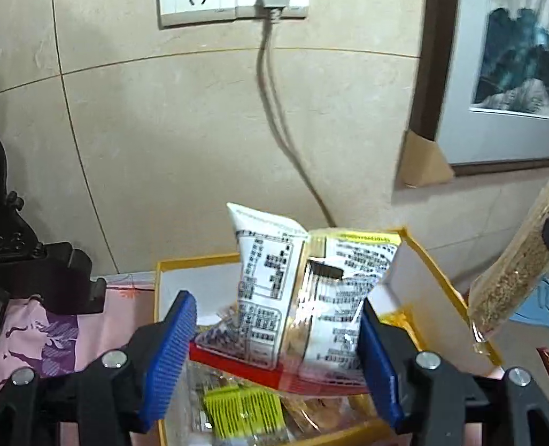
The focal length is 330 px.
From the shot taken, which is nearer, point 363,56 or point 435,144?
point 363,56

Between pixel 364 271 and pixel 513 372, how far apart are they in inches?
2.30

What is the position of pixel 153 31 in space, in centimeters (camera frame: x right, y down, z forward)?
(-13.7, -21.6, 30.8)

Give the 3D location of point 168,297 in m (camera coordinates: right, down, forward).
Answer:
(-0.126, 0.089, 0.371)

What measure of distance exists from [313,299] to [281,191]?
1.290 ft

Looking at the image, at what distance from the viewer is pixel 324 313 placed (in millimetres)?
97

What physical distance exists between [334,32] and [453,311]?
14.38 inches

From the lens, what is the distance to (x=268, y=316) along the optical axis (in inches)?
3.83

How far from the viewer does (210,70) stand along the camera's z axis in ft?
1.162

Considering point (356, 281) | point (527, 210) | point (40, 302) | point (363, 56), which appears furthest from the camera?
point (527, 210)

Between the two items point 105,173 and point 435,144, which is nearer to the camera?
point 105,173

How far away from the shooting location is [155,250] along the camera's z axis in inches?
19.55

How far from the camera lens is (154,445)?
0.292 meters

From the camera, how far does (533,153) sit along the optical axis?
53.7cm

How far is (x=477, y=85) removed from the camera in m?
0.409

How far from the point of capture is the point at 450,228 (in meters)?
0.652

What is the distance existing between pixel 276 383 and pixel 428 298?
1.123ft

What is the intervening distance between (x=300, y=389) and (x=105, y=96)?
0.380 meters

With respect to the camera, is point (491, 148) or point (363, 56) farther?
point (491, 148)

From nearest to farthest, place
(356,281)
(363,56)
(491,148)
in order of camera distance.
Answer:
(356,281), (363,56), (491,148)

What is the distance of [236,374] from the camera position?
105 mm

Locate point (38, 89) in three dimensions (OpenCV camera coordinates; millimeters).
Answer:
(-291, -162, 303)

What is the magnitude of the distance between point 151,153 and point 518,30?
613mm
